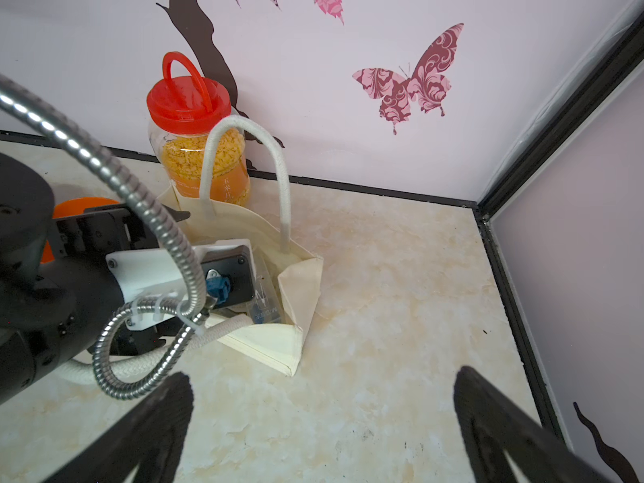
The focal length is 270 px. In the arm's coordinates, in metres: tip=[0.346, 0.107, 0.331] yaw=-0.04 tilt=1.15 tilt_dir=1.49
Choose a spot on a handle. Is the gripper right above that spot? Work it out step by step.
Handle: pixel (172, 56)
Spot straight below the gripper: (297, 446)
Offset right in the picture ≈ -0.195 m
Offset up in the picture ≈ 0.365 m
Picture right, in the arm's axes = (cos(yaw), sin(yaw)) = (cos(-0.04), sin(-0.04)) = (0.999, -0.040)
Picture up, in the arm's axes = (-sin(yaw), cos(yaw)) = (0.040, 0.999)
Move = offset right × picture right + offset up × picture up = -0.195 × (0.999, -0.040) + 0.365 × (0.040, 0.999) = (-0.180, 0.372) m
New position = tip + move = (0.346, 0.107) + (-0.180, 0.372) = (0.166, 0.479) m
Distance to move = √((-0.180)² + 0.372²) = 0.413 m
Lined up (within 0.02 m)? 0.413 ≥ 0.02, so no
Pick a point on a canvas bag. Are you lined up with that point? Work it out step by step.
Canvas bag: pixel (272, 343)
Spot straight below the gripper: (297, 446)
Offset right in the picture ≈ -0.040 m
Offset up in the picture ≈ 0.091 m
Picture right, in the arm's axes = (cos(yaw), sin(yaw)) = (cos(-0.04), sin(-0.04)) = (0.999, -0.040)
Picture up, in the arm's axes = (-sin(yaw), cos(yaw)) = (0.040, 0.999)
Move = offset right × picture right + offset up × picture up = -0.040 × (0.999, -0.040) + 0.091 × (0.040, 0.999) = (-0.036, 0.093) m
New position = tip + move = (0.346, 0.107) + (-0.036, 0.093) = (0.310, 0.200) m
Distance to move = √((-0.036)² + 0.093²) = 0.100 m
Lined up (within 0.02 m)? 0.100 ≥ 0.02, so no
